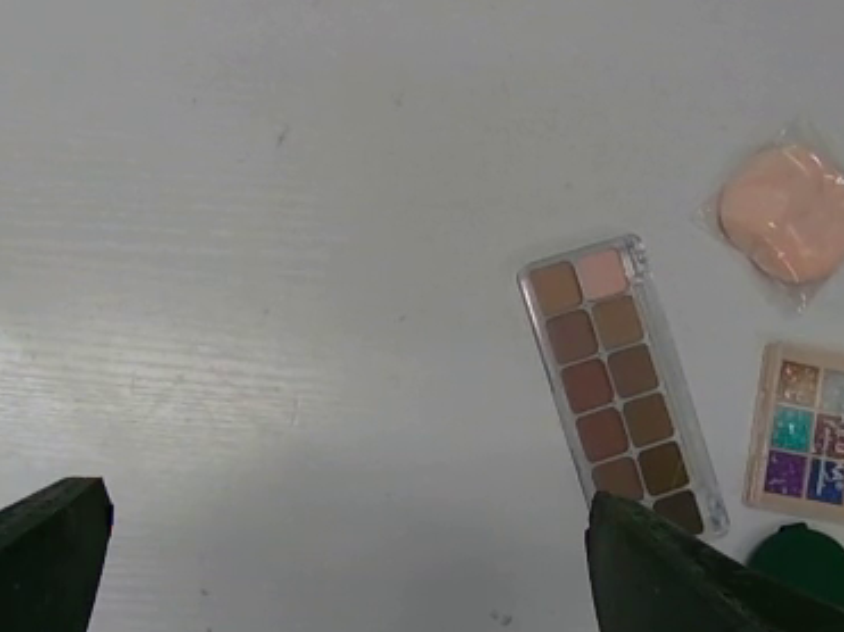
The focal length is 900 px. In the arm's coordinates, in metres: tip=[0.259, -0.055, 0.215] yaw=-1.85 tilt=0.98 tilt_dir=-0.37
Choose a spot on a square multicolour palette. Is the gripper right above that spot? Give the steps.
Square multicolour palette: at (840, 419)
Where the gripper would land: (294, 495)
Offset right in the image: about 0.232 m
Offset up in the image: about 0.034 m
Image right, in the arm's axes = (cos(yaw), sin(yaw)) = (cos(-1.85), sin(-1.85)) = (-0.276, -0.961)
Image up, in the arm's axes = (-sin(yaw), cos(yaw)) = (0.961, -0.276)
Move = offset right * image right + offset up * image up = 0.232 * (-0.276, -0.961) + 0.034 * (0.961, -0.276) = (-0.031, -0.232) m
Goal = tip + move = (0.259, -0.055) + (-0.031, -0.232) = (0.228, -0.287) m
Length of the move = sqrt((-0.031)^2 + (-0.232)^2) = 0.234 m
Lined up (within 0.02 m)? 0.234 >= 0.02, so no
